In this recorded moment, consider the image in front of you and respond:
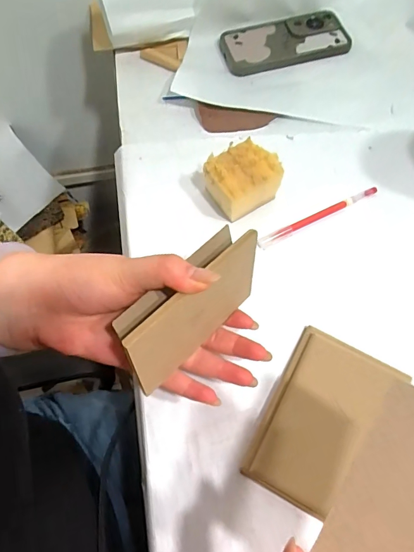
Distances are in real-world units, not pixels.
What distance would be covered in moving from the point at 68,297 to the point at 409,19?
59.9cm

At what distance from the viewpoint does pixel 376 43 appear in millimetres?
543

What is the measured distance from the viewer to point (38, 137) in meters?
0.78

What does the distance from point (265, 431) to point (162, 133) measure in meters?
0.35

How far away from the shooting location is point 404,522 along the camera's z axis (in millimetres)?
181

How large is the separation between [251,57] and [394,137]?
0.21m

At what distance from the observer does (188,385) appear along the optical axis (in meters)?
0.29

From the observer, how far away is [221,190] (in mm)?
393

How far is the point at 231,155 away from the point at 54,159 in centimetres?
57.9

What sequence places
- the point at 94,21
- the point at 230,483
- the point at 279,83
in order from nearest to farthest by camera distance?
the point at 230,483
the point at 279,83
the point at 94,21

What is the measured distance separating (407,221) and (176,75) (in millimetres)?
327

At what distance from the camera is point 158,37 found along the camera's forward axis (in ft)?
1.72

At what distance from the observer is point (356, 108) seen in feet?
1.57

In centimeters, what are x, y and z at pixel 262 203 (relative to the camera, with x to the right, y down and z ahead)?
(5.9, -7.7, 41.8)

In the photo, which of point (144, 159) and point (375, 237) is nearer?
point (375, 237)

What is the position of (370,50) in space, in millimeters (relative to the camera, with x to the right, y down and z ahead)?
(222, -306, 536)

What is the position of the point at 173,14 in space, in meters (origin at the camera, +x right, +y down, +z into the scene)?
(-0.043, -0.330, 0.499)

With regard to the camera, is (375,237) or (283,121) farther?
(283,121)

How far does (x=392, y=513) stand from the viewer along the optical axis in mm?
184

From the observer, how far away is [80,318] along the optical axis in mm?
273

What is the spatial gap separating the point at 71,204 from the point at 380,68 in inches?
23.74

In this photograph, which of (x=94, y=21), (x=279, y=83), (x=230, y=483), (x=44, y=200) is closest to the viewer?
(x=230, y=483)

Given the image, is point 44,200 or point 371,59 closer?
point 371,59
